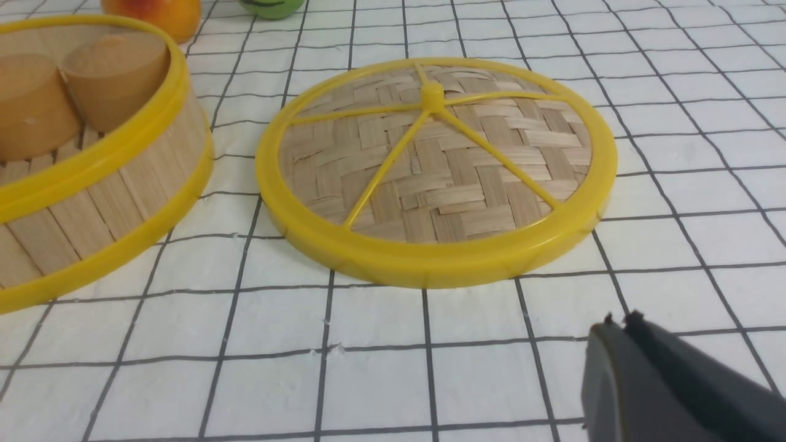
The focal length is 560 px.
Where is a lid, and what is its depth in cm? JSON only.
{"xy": [492, 161], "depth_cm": 31.2}
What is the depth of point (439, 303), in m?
0.280
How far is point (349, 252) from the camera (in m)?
0.286
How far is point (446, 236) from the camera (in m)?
0.284
